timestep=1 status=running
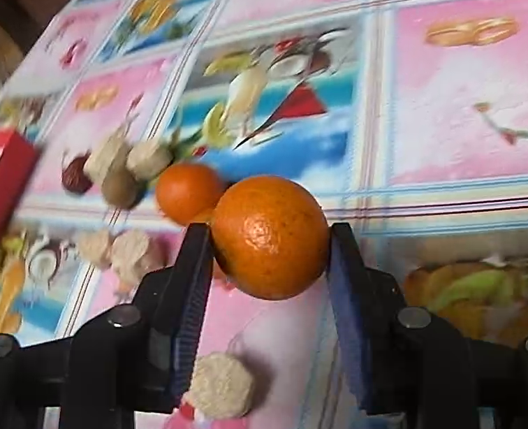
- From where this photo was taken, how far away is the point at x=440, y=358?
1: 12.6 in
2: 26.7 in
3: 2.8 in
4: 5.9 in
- 3: 2.8 in
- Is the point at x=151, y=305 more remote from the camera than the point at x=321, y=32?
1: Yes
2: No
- 2: No
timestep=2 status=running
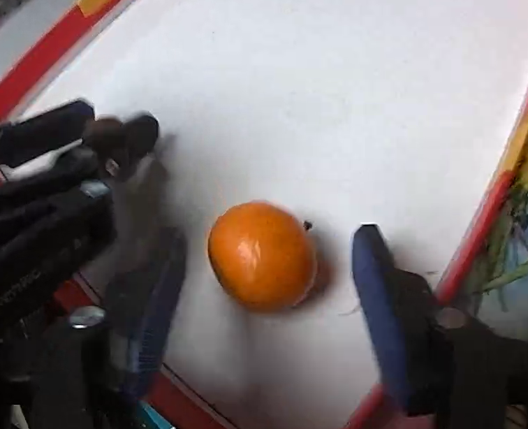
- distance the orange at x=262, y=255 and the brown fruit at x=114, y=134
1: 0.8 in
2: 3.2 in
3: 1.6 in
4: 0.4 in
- 2: 3.2 in
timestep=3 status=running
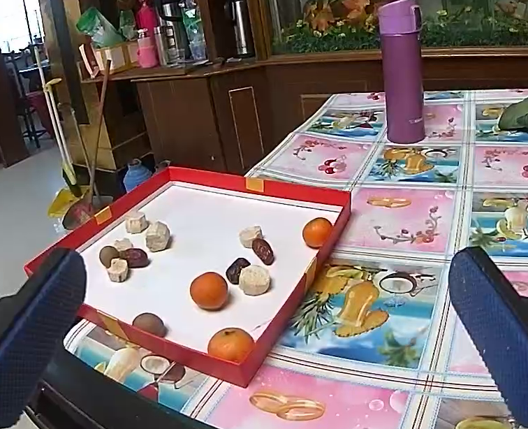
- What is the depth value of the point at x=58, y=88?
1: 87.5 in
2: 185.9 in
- 1: 87.5 in
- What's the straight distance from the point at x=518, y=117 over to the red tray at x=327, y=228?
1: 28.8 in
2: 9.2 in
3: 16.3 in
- 3: 16.3 in
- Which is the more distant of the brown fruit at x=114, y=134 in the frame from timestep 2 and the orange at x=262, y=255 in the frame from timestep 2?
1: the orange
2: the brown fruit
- 2: the brown fruit
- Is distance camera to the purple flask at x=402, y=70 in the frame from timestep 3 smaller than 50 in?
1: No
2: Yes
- 2: Yes
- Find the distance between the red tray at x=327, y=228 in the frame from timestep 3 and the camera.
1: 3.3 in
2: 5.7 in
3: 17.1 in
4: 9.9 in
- 3: 17.1 in
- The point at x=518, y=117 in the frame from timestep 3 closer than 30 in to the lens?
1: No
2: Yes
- 2: Yes
